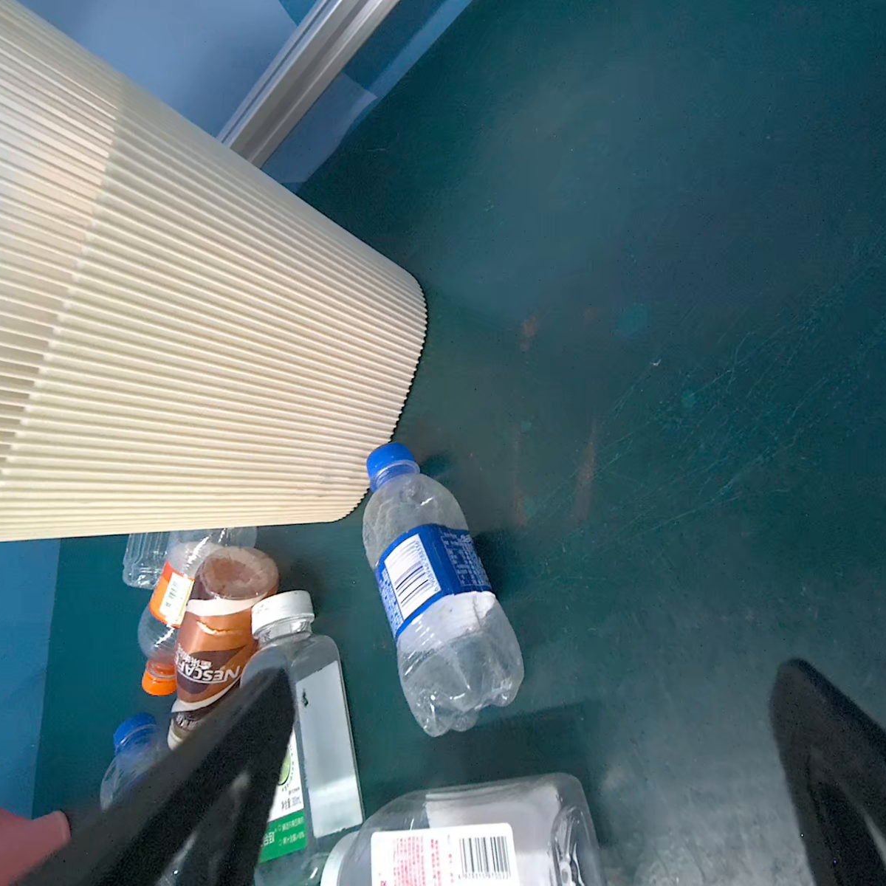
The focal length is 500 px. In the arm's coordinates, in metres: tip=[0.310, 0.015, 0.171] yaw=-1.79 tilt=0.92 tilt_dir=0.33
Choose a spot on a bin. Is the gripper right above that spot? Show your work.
Bin: pixel (74, 345)
Going straight down, the gripper lands at: (715, 614)
Gap right in the picture ~ -0.199 m
Gap up in the picture ~ 0.102 m
Picture right, in the arm's axes = (cos(yaw), sin(yaw)) = (cos(-1.79), sin(-1.79)) = (-0.217, -0.976)
Picture up, in the arm's axes = (-sin(yaw), cos(yaw)) = (0.976, -0.217)
Move = gap right * picture right + gap up * picture up = -0.199 * (-0.217, -0.976) + 0.102 * (0.976, -0.217) = (0.143, 0.172) m
New position = tip + move = (0.310, 0.015) + (0.143, 0.172) = (0.453, 0.187) m
Length of the move = sqrt(0.143**2 + 0.172**2) = 0.224 m
Lined up (within 0.02 m)? 0.224 >= 0.02, so no
